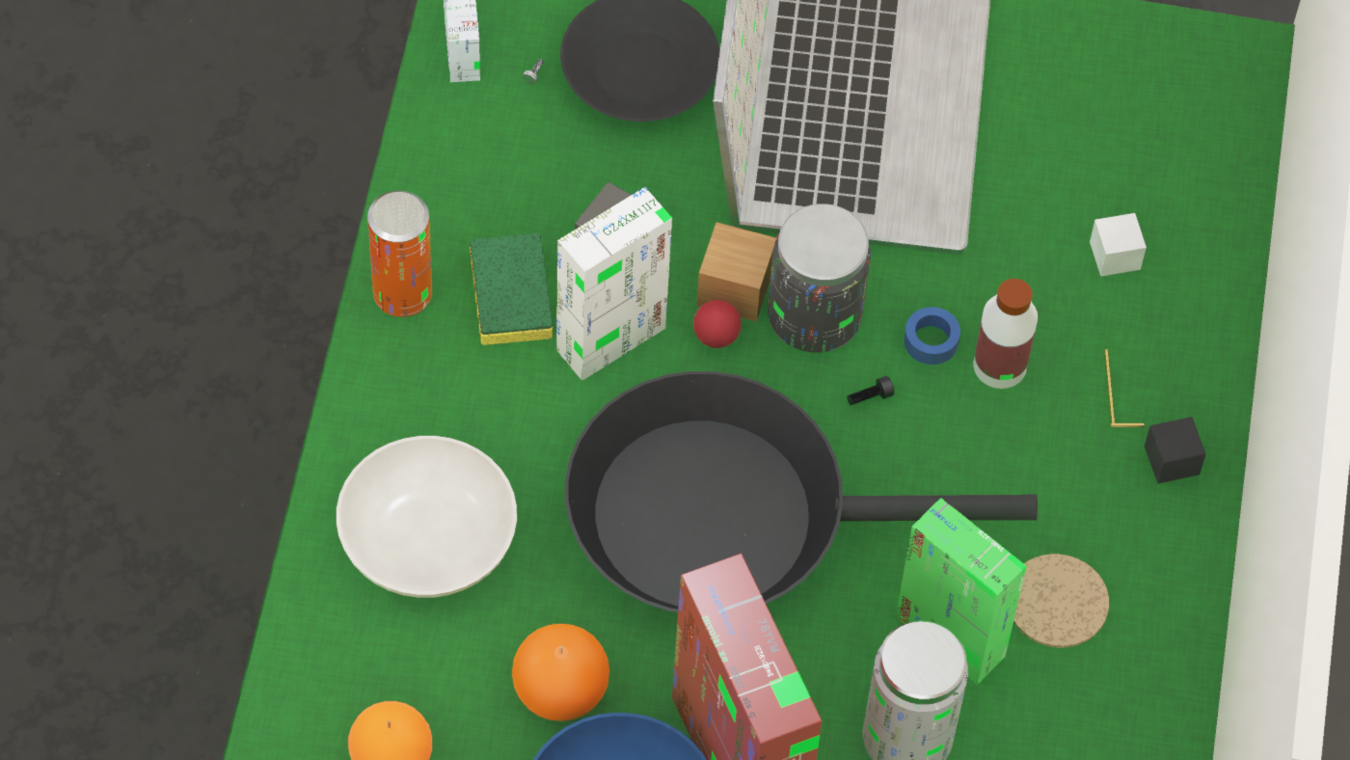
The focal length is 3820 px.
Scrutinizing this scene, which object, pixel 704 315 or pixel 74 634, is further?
pixel 74 634

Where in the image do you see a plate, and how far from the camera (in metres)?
(639, 58), 3.567 metres

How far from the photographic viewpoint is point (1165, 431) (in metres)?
3.342

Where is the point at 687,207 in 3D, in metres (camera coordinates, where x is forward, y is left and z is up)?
(3.490, -0.011, 0.157)

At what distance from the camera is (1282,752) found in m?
2.729

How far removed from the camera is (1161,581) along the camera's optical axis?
331.2 cm

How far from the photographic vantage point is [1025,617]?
3285 millimetres

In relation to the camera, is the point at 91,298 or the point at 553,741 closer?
the point at 553,741

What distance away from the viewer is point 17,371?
4.289 m

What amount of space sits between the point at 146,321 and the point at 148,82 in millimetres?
329

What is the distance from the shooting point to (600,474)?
3337 millimetres

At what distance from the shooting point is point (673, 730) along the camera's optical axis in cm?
316.8

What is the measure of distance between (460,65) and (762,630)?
29.66 inches

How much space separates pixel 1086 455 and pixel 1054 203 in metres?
0.265

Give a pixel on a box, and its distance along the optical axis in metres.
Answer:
(462,40), 3.495 metres

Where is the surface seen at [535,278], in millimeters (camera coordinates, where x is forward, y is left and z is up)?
(3418, 125, 91)

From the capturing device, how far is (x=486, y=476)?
3.314 m

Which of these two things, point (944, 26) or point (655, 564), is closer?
point (655, 564)

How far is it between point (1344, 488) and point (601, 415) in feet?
2.566
